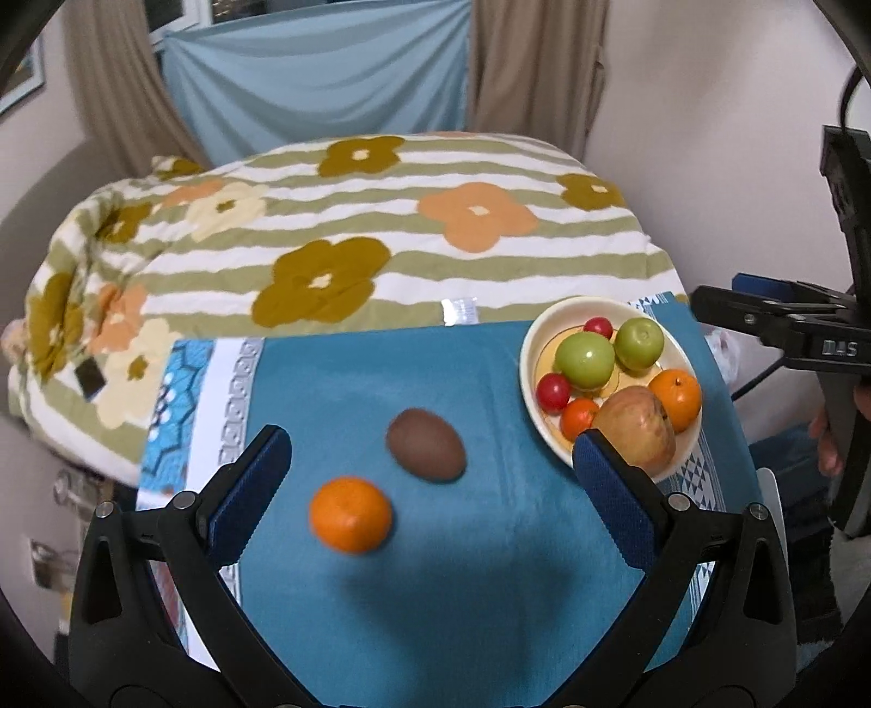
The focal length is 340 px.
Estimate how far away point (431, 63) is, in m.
1.052
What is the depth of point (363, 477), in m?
0.251
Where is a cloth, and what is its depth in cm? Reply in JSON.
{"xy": [381, 371], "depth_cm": 31.4}
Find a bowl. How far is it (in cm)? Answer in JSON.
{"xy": [529, 349], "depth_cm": 28.9}
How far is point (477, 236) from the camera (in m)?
0.729
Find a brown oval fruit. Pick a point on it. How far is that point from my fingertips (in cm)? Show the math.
Where the fingertips would meet: at (432, 421), depth ≈ 13.1 cm
Brown oval fruit: at (428, 452), depth ≈ 23.4 cm
Ahead = object depth - fingertip depth = 23.4 - 13.1 = 10.3 cm
Right of the fingertips ≈ -0.3 cm
Down from the fingertips ≈ 5.2 cm
Total distance = sqrt(ahead^2 + right^2 + down^2) = sqrt(10.3^2 + (-0.3)^2 + 5.2^2) = 11.5 cm
